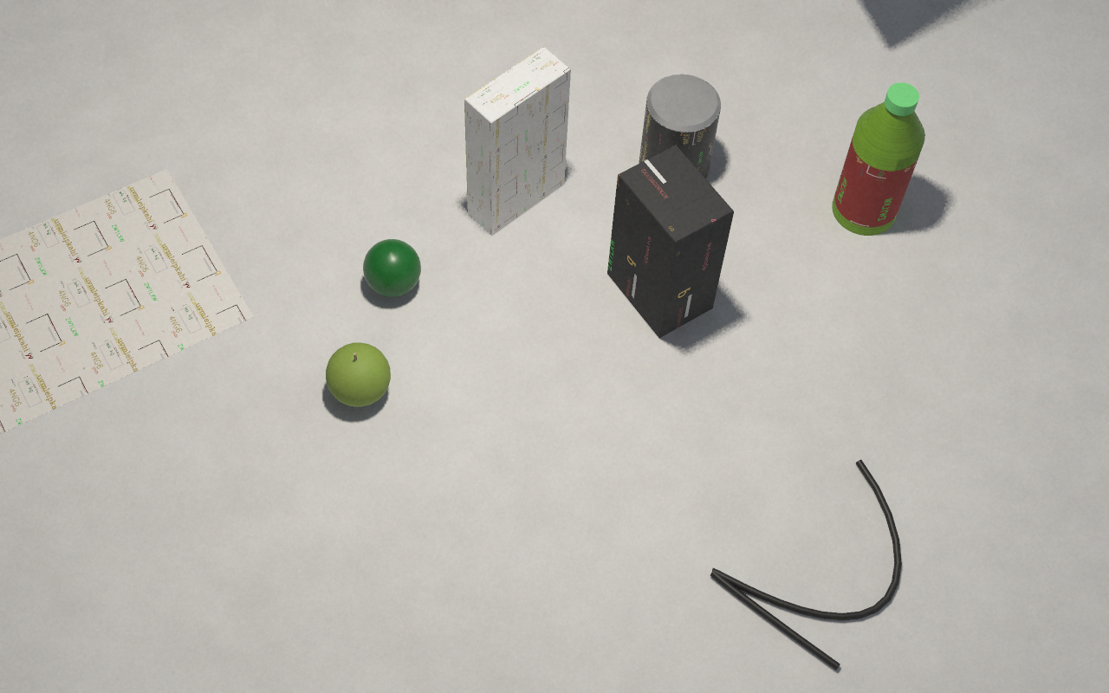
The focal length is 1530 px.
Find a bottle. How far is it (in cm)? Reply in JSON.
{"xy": [879, 163], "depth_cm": 147.7}
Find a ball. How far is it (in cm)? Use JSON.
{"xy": [392, 268], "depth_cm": 147.6}
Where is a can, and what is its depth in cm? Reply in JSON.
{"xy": [681, 119], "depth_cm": 150.7}
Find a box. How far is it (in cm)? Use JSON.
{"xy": [668, 240], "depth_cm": 137.5}
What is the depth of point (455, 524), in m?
1.395
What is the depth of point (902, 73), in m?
1.692
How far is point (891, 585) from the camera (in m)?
1.371
